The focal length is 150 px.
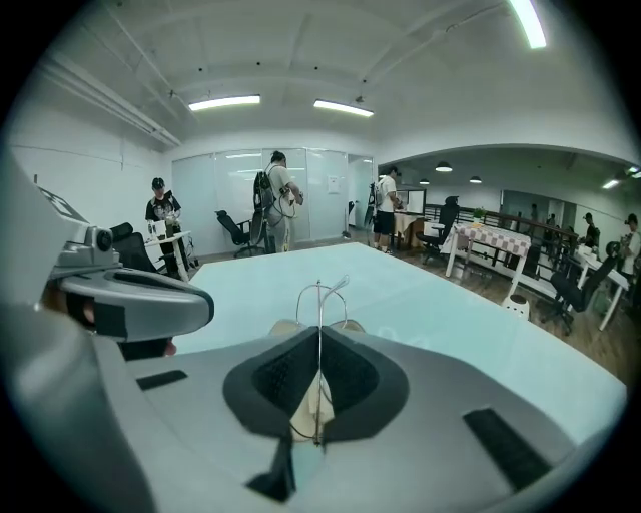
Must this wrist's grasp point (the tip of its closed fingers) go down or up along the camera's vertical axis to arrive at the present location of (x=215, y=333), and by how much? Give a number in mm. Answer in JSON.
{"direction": "down", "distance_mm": 101}

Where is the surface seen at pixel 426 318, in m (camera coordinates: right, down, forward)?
(0.219, 0.132, 0.262)

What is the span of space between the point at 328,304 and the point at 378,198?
2.518 metres

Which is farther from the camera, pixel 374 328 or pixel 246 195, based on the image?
pixel 246 195

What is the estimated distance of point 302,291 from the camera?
1.269ft

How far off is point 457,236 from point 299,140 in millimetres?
3560

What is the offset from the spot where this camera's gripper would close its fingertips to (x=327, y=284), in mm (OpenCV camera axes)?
(26, 30, 313)

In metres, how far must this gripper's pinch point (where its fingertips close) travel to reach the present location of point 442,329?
0.284

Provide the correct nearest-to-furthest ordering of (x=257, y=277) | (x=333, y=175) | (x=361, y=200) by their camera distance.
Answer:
(x=257, y=277) < (x=333, y=175) < (x=361, y=200)

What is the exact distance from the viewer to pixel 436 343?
7.94 inches

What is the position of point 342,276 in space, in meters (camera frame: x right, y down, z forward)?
(0.068, 0.067, 0.463)

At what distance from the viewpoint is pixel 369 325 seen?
266 mm

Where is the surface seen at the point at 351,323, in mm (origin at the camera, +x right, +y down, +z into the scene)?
(48, 106, 219)

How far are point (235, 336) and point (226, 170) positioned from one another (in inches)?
143.54

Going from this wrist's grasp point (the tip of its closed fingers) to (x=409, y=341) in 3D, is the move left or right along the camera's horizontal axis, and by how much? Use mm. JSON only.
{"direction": "right", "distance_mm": 160}

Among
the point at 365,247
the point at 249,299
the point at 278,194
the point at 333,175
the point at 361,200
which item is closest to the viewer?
the point at 249,299

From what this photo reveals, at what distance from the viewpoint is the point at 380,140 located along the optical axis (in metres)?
3.418

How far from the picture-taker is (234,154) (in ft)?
8.720

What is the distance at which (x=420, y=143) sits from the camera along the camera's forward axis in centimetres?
245.8

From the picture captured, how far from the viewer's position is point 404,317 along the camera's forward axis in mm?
275

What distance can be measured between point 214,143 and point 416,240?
4.764 metres

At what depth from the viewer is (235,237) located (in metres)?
2.807

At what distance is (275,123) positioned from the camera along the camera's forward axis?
8.833ft

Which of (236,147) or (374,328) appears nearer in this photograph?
(374,328)

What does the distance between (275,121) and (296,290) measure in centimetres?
393.9

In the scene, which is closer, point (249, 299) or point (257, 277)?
point (249, 299)

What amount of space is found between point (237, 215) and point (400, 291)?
3.543 meters
